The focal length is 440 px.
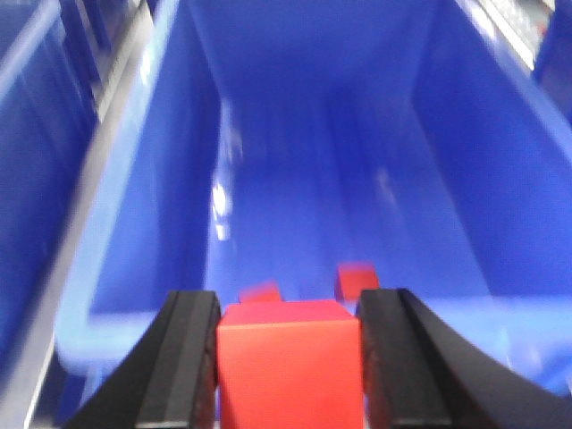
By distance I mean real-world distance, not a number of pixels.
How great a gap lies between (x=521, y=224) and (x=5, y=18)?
1.959ft

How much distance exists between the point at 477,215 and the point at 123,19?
2.380 feet

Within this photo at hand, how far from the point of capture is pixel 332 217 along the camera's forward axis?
50.6cm

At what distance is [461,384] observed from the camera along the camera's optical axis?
0.223ft

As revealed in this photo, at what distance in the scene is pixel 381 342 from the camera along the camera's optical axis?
0.088 metres

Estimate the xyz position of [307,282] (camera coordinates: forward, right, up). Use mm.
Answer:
(443, 21, -83)

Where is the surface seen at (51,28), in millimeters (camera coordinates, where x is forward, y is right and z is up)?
(487, -258, 188)

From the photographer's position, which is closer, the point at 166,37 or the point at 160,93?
the point at 160,93

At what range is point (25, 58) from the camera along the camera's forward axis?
437 millimetres

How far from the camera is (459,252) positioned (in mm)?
469

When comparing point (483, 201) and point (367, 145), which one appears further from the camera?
point (367, 145)

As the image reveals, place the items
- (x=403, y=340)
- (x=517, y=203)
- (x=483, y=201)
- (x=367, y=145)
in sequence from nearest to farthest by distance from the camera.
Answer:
(x=403, y=340) < (x=517, y=203) < (x=483, y=201) < (x=367, y=145)

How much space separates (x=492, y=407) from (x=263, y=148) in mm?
545

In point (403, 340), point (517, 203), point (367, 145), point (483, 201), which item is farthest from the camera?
point (367, 145)

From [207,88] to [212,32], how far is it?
0.250ft

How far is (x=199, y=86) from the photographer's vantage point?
1.964 feet

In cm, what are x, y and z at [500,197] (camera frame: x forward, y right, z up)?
(42.5, 20.4, 0.3)

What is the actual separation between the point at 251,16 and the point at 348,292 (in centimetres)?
38.2

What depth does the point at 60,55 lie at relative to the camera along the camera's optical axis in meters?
0.512

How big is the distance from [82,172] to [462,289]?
1.483 ft

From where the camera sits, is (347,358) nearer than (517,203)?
Yes

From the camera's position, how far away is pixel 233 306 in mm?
112

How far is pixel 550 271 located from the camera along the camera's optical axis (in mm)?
356
